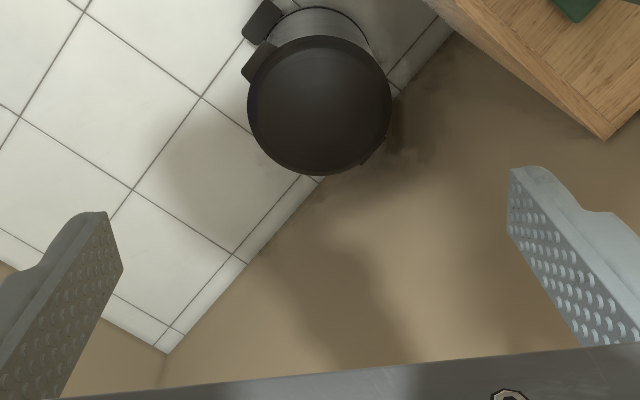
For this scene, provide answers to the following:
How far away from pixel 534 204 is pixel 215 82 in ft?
4.107

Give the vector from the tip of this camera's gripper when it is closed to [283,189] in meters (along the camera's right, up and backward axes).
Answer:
(-0.089, 0.032, -1.287)

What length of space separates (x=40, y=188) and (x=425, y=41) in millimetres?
995

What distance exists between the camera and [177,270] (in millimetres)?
1547

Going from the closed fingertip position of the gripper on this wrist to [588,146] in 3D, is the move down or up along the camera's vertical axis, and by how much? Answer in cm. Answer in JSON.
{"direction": "up", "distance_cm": 6.7}

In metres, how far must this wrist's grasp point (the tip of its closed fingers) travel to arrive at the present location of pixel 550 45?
0.518

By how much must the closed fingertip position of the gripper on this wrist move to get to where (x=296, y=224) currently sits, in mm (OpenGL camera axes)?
(-54, -53, -1234)

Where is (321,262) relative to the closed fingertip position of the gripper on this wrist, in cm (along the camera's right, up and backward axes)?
(0.6, -11.6, -95.8)

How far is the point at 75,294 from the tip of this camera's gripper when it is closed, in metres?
0.064

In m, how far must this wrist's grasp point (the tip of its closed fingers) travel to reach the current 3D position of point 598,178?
0.545

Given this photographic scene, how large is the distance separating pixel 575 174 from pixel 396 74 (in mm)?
734

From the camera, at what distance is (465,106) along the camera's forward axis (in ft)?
3.289

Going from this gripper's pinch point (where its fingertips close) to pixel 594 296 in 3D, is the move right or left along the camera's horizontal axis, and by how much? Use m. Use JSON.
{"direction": "right", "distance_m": 0.056}

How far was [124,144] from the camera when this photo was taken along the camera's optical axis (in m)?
1.388

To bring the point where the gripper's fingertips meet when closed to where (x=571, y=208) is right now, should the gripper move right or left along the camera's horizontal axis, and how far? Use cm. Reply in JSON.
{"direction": "right", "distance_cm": 6.1}

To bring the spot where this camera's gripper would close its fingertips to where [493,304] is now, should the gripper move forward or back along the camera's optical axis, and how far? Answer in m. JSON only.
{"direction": "forward", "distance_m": 0.473}

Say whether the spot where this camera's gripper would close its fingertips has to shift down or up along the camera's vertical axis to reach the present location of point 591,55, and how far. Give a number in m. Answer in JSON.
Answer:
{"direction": "up", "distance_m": 0.155}

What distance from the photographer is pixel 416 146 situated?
107.6cm

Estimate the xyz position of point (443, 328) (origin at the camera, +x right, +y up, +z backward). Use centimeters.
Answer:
(14.6, -15.2, -68.5)

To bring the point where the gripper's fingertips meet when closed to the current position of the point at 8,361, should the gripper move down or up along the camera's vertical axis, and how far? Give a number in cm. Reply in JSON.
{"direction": "down", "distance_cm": 2.4}
